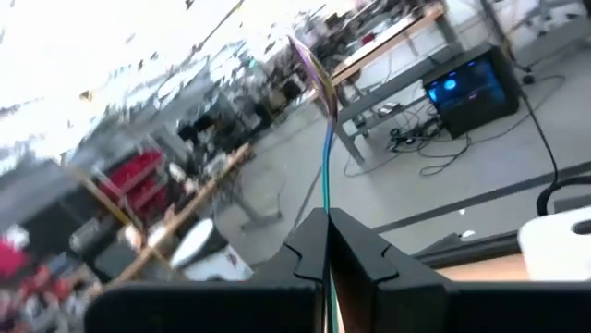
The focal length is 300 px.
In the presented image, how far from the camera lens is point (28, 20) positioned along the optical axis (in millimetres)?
2877

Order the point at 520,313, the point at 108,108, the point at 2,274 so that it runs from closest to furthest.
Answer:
the point at 520,313 < the point at 2,274 < the point at 108,108

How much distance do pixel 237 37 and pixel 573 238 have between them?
3966 millimetres

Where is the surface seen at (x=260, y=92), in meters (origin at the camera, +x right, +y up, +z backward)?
(-0.495, 1.036, -4.110)

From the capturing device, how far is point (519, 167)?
1.59 metres

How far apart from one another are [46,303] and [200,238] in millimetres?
931

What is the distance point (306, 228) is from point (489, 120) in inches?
91.01

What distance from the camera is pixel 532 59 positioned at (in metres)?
2.20

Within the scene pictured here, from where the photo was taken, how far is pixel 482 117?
198.1 centimetres

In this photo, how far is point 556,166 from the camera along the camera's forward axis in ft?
4.76

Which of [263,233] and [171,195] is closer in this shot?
[171,195]

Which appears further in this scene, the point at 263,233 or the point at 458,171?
the point at 263,233

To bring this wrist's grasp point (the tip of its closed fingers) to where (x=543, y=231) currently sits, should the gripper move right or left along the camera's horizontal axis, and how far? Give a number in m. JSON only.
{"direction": "right", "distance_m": 0.225}

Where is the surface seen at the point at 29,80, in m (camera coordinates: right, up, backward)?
(-2.898, 0.946, -3.201)

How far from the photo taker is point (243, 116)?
13.859 feet

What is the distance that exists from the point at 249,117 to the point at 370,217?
2.66 m

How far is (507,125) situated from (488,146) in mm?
203

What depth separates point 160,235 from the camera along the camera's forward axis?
90.77 inches

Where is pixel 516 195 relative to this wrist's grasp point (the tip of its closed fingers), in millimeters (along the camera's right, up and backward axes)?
(1091, -117, -1375)

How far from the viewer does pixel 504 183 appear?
1575 millimetres

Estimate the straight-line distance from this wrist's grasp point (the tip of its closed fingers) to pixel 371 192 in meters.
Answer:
2.31

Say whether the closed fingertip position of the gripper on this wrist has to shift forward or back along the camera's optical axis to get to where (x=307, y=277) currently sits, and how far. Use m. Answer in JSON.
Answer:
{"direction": "back", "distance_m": 0.051}

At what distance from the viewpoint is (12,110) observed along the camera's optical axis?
321.7 centimetres

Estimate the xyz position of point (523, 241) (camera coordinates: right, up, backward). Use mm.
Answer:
(217, -70, -284)

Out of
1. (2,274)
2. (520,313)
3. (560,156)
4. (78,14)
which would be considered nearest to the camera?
(520,313)

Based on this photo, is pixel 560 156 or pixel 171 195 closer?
pixel 560 156

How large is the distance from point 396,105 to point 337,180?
2.835ft
